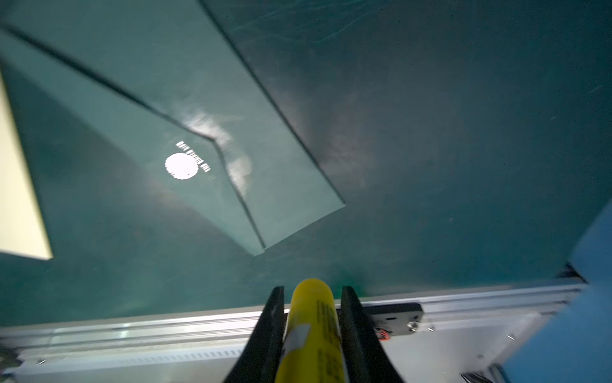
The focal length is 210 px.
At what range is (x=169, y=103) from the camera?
146 millimetres

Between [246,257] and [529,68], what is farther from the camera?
[246,257]

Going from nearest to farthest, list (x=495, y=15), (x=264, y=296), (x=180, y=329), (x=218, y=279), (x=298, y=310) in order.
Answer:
(x=298, y=310)
(x=495, y=15)
(x=218, y=279)
(x=264, y=296)
(x=180, y=329)

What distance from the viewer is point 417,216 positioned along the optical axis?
21.5 centimetres

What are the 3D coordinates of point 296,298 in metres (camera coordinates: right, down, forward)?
(-0.004, 0.049, 0.094)

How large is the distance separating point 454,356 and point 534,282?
0.20 m

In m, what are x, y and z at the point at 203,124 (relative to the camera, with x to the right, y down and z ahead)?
(-0.074, -0.037, 0.155)

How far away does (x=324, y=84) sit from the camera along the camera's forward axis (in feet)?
0.48

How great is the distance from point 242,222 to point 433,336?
353 millimetres

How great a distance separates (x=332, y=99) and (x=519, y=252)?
29.0 cm

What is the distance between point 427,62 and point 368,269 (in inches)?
8.18

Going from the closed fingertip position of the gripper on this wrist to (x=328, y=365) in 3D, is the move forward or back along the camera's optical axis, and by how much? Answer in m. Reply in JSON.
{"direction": "back", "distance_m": 0.033}

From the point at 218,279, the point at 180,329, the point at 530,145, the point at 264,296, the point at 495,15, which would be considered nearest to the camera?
the point at 495,15

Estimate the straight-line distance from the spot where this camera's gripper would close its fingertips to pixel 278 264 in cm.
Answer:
15.9

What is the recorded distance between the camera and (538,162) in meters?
0.19

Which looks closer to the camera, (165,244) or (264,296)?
(165,244)

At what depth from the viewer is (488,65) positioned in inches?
5.67

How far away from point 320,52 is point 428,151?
0.376 feet

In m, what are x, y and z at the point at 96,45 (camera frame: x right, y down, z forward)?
(-0.126, -0.074, 0.127)

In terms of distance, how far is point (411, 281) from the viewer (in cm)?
27.6

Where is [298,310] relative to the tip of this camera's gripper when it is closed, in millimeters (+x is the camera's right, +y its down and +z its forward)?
(-8, -2, -10)

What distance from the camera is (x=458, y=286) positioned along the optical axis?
28.8 centimetres

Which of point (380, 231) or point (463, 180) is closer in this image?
point (463, 180)

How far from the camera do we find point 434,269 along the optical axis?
265 millimetres

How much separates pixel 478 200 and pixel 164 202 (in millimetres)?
294

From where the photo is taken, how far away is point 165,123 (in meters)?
0.15

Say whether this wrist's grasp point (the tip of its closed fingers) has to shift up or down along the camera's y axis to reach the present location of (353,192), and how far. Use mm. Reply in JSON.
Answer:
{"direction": "up", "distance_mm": 39}
